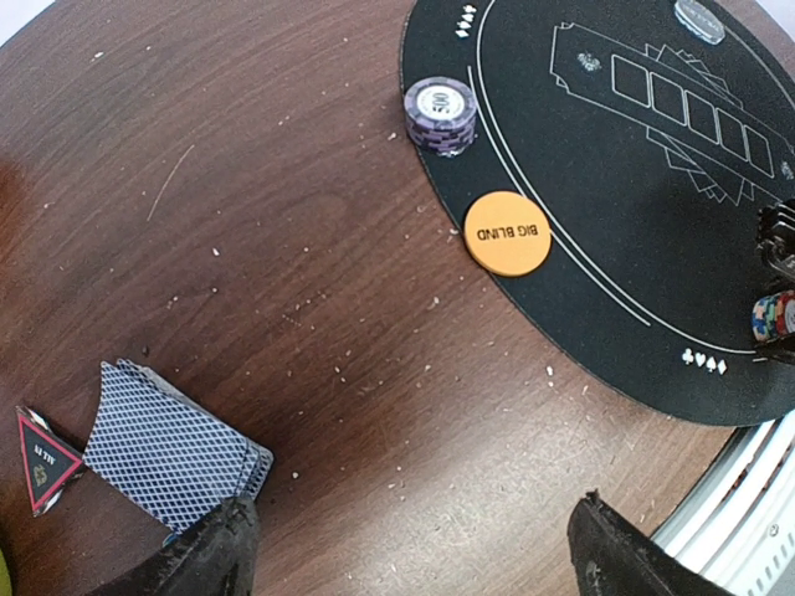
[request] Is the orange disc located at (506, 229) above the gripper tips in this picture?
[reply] Yes
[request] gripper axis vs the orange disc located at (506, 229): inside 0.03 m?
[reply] No
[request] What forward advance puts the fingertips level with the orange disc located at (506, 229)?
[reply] 15.5 cm
